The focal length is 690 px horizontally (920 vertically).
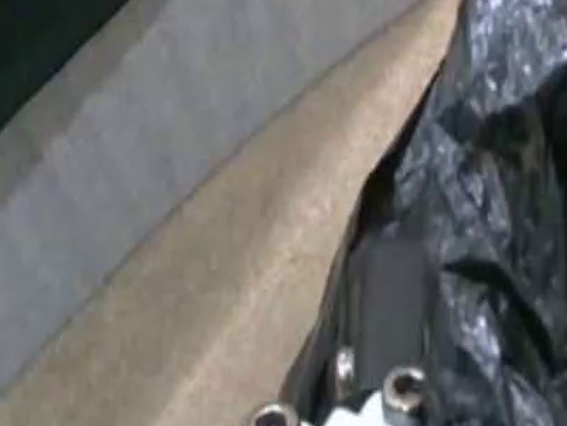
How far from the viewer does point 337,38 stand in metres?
0.625

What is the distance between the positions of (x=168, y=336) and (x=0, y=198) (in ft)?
0.464

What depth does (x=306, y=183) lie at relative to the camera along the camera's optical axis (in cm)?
59.0

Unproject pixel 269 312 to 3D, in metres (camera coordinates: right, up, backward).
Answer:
(-0.008, -0.057, -0.537)

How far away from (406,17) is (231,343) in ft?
0.978

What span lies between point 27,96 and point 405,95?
1.081 feet

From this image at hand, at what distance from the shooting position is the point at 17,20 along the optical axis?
14.98 inches

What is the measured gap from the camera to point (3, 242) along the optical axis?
1.584 ft

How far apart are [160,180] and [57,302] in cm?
10.1

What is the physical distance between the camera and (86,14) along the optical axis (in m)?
0.418

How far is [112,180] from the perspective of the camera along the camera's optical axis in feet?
1.733

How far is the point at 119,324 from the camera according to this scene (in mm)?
556

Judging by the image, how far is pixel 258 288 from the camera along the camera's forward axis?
55.0 centimetres

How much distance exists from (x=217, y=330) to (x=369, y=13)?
261mm

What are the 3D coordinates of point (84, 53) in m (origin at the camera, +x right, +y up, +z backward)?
(-0.122, 0.076, -0.463)

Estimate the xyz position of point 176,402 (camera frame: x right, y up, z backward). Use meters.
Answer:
(-0.074, -0.103, -0.516)

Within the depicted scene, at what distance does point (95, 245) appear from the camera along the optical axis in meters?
0.545
